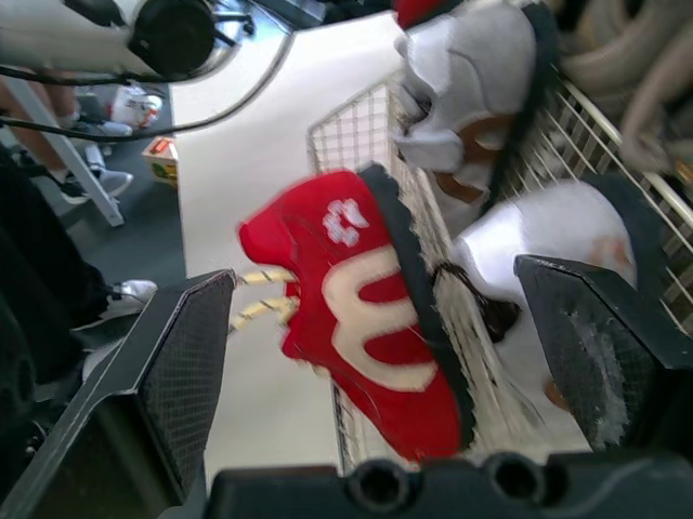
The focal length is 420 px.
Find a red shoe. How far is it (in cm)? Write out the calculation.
Position in the image: (366, 323)
Opposite edges: (285, 354), (432, 297)
Apparent size = √((432 − 285)² + (354 − 297)²) = 158 px
Real size ≈ 6.7 cm
Distance from the camera = focal length × real size / apparent size = 420 × 6.7 / 158 = 17.8 cm
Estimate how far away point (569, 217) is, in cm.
14.1
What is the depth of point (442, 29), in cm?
18.4
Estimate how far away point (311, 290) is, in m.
0.17
